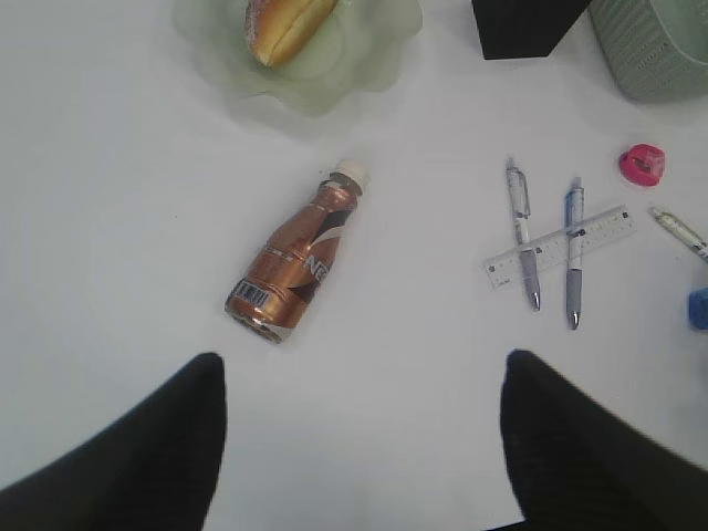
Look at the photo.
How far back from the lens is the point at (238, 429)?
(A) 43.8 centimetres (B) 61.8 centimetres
A
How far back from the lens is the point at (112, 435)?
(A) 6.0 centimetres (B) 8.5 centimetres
B
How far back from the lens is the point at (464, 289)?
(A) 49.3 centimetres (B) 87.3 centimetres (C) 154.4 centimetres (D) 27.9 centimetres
A
